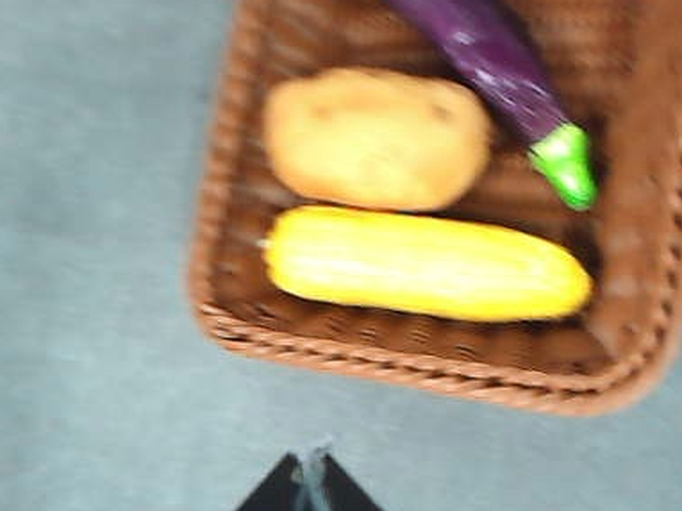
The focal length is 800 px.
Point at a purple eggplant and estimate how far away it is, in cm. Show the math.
Location: (459, 29)
Edge pixels: (457, 68), (513, 18)
Apparent span = sqrt((513 - 457)^2 + (68 - 18)^2) = 75 px
Real span ≈ 3.0 cm
Distance from the camera = focal length * real span / apparent span = 800 * 3.0 / 75 = 32.0 cm
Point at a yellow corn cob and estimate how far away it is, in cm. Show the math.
Location: (429, 263)
Edge pixels: (265, 246), (591, 287)
Apparent span = sqrt((591 - 265)^2 + (287 - 246)^2) = 329 px
Real span ≈ 13.4 cm
Distance from the camera = focal length * real span / apparent span = 800 * 13.4 / 329 = 32.6 cm
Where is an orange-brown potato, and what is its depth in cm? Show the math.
Location: (377, 136)
Edge pixels: (263, 124), (490, 154)
Apparent span = sqrt((490 - 263)^2 + (154 - 124)^2) = 229 px
Real span ≈ 9.5 cm
Distance from the camera = focal length * real span / apparent span = 800 * 9.5 / 229 = 33.2 cm
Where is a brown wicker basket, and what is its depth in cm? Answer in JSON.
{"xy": [661, 159], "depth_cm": 29.4}
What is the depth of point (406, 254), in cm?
32.5
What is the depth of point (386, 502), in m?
0.370
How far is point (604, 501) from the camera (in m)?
0.339
